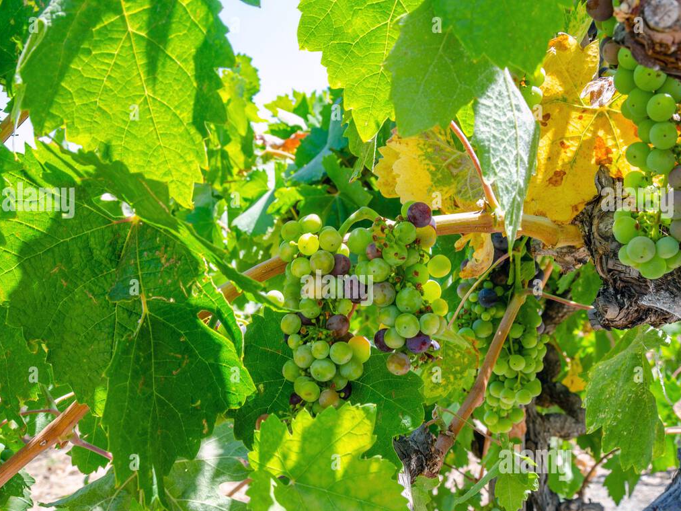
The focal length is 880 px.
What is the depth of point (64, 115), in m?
0.481
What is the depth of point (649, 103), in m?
0.501
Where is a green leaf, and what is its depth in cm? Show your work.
Location: (505, 144)
Edge pixels: (497, 69), (511, 244)
Size in the image = √((511 - 497)² + (244 - 69)²) = 176 px
Real size ≈ 9.9 cm
Depth = focal length × real size / size in the image = 880 × 9.9 / 176 = 49.5 cm
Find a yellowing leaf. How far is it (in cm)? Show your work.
Location: (573, 134)
Edge pixels: (565, 223), (577, 43)
Size in the image = √((577 - 565)² + (223 - 43)²) = 180 px
Real size ≈ 12.5 cm
Depth = focal length × real size / size in the image = 880 × 12.5 / 180 = 61.1 cm
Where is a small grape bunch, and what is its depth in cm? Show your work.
Location: (318, 317)
Edge pixels: (310, 215), (325, 407)
Size in the image = √((325 - 310)² + (407 - 215)²) = 193 px
Real size ≈ 12.3 cm
Depth = focal length × real size / size in the image = 880 × 12.3 / 193 = 56.1 cm
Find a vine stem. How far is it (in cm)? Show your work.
Location: (447, 226)
Edge pixels: (219, 289), (575, 226)
Size in the image = √((575 - 219)² + (289 - 226)²) = 362 px
Real size ≈ 23.9 cm
Depth = focal length × real size / size in the image = 880 × 23.9 / 362 = 58.1 cm
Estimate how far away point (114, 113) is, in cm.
48.8
